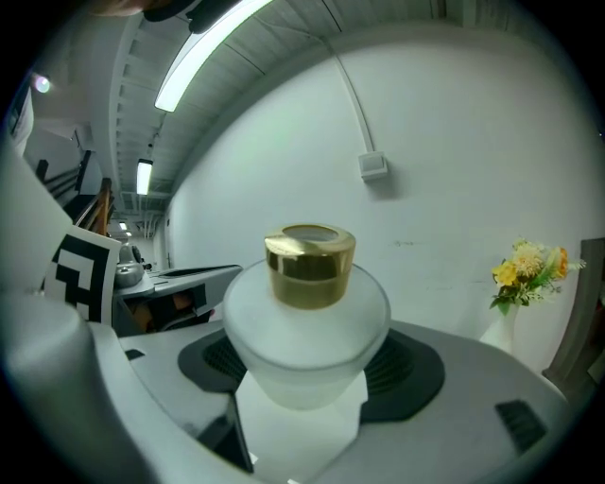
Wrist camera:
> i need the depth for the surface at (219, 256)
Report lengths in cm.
104.1
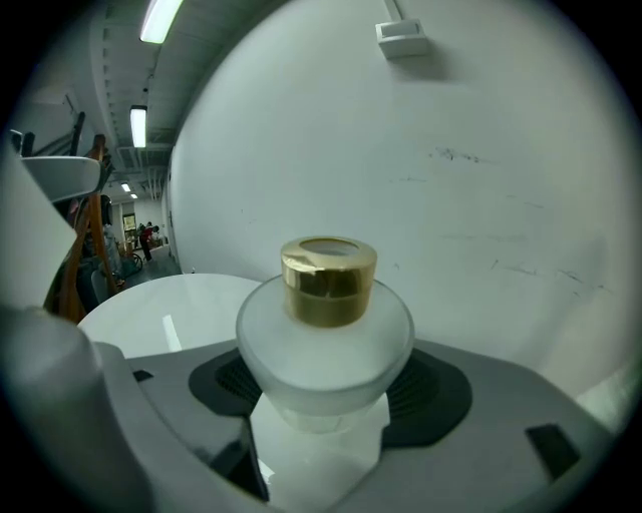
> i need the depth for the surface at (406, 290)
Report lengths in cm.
24.4
